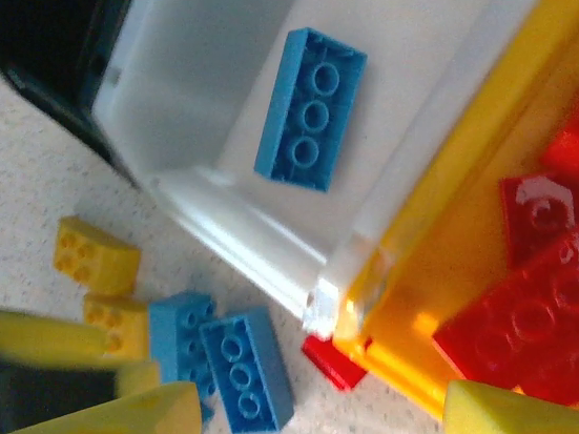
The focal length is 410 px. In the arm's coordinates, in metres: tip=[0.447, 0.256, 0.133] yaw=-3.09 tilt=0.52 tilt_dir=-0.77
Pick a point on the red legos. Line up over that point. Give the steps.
Red legos: pixel (565, 319)
Going straight down, the gripper lands at: (390, 318)
Offset right in the image ≈ 0.060 m
Offset up in the image ≈ 0.006 m
Image right, in the arm's axes = (cos(yaw), sin(yaw)) = (cos(-3.09), sin(-3.09)) = (-0.999, -0.052)
Image up, in the arm's axes = (-sin(yaw), cos(yaw)) = (0.052, -0.999)
Move = offset right × image right + offset up × image up = 0.060 × (-0.999, -0.052) + 0.006 × (0.052, -0.999) = (-0.060, -0.009) m
New position = tip + move = (0.447, 0.256) + (-0.060, -0.009) = (0.387, 0.247) m
Distance to move = √((-0.060)² + (-0.009)²) = 0.061 m
Lined up before the move (within 0.02 m)? 0.061 ≥ 0.02, so no
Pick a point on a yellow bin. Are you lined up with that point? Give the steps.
Yellow bin: pixel (471, 171)
Going straight down, the gripper lands at: (390, 318)
Offset right in the image ≈ 0.030 m
Offset up in the image ≈ 0.054 m
Image right, in the arm's axes = (cos(yaw), sin(yaw)) = (cos(-3.09), sin(-3.09)) = (-0.999, -0.052)
Image up, in the arm's axes = (-sin(yaw), cos(yaw)) = (0.052, -0.999)
Move = offset right × image right + offset up × image up = 0.030 × (-0.999, -0.052) + 0.054 × (0.052, -0.999) = (-0.027, -0.056) m
New position = tip + move = (0.447, 0.256) + (-0.027, -0.056) = (0.420, 0.200) m
Distance to move = √((-0.027)² + (-0.056)²) = 0.062 m
Lined up (within 0.02 m)? 0.062 ≥ 0.02, so no
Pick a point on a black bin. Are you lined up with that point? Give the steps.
Black bin: pixel (40, 56)
Going straight down, the gripper lands at: (390, 318)
Offset right in the image ≈ -0.200 m
Offset up in the image ≈ 0.134 m
Image right, in the arm's axes = (cos(yaw), sin(yaw)) = (cos(-3.09), sin(-3.09)) = (-0.999, -0.052)
Image up, in the arm's axes = (-sin(yaw), cos(yaw)) = (0.052, -0.999)
Move = offset right × image right + offset up × image up = -0.200 × (-0.999, -0.052) + 0.134 × (0.052, -0.999) = (0.207, -0.123) m
New position = tip + move = (0.447, 0.256) + (0.207, -0.123) = (0.654, 0.133) m
Distance to move = √(0.207² + (-0.123)²) = 0.241 m
Lined up (within 0.02 m)? 0.241 ≥ 0.02, so no
